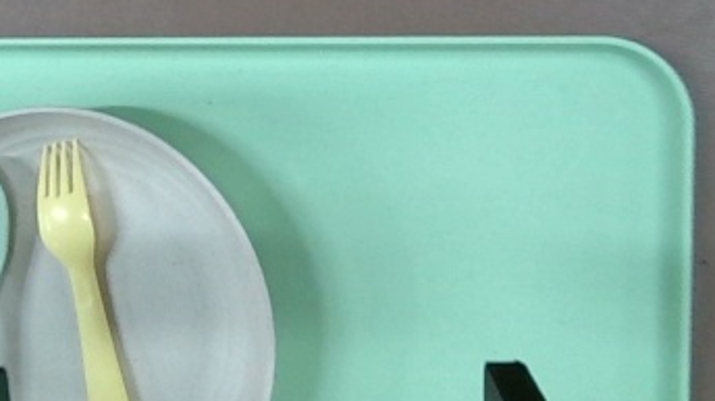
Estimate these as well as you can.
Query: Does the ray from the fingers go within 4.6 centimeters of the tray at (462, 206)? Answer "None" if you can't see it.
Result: No
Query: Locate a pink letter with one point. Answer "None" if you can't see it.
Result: None
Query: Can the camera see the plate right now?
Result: Yes
